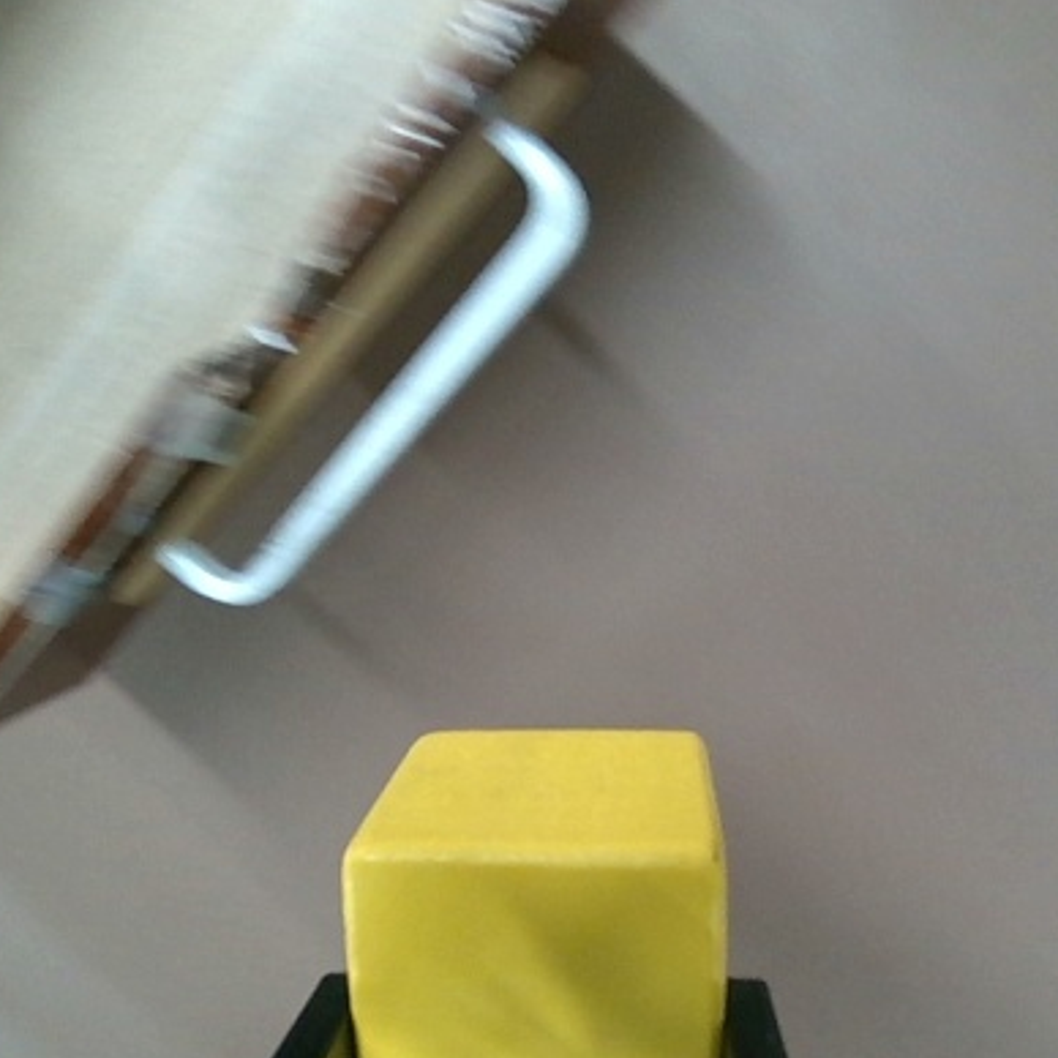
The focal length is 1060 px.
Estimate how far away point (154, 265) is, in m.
0.332
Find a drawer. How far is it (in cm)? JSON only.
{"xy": [72, 246], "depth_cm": 33.3}
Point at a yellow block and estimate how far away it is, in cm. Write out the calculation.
Position in the image: (538, 887)
Edges: (347, 953), (723, 953)
Span in pixels = 723 - 347 = 376 px
Real span ≈ 5.0 cm
Depth = focal length · real span / span in pixels = 1060 · 5.0 / 376 = 14.1 cm
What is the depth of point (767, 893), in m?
0.481
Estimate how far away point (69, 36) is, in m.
0.318
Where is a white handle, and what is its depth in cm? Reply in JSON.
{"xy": [549, 233], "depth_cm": 29.1}
